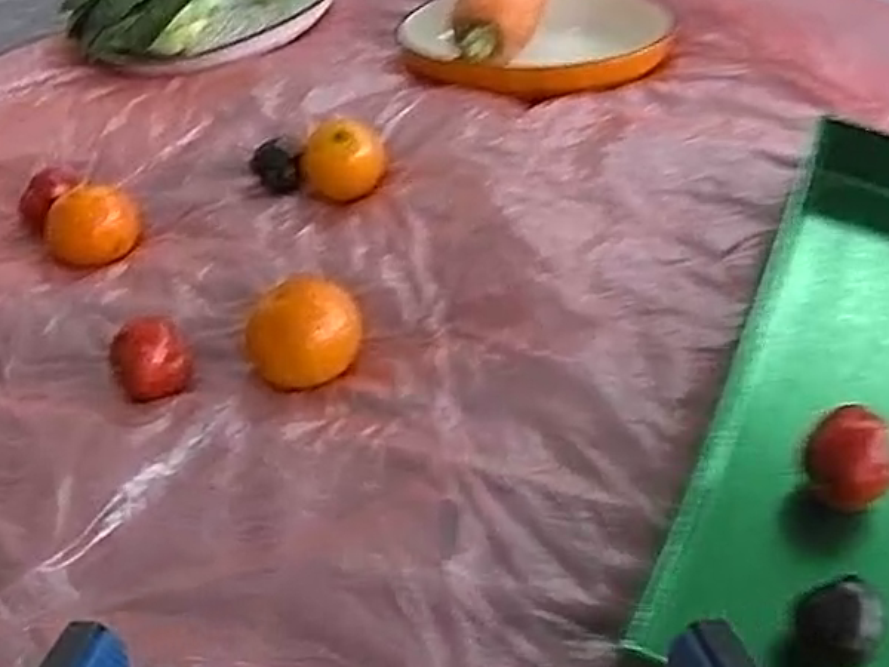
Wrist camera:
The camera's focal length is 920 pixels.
Input: To slide the red fruit at pixel (848, 458) away from the small orange at pixel (304, 331), which way should I push it, right or left, from the camera's view?
Output: right
Input: Compared with the small orange at pixel (304, 331), which side edge of the frame is the red fruit at pixel (848, 458) farther from, right or left?
Output: left
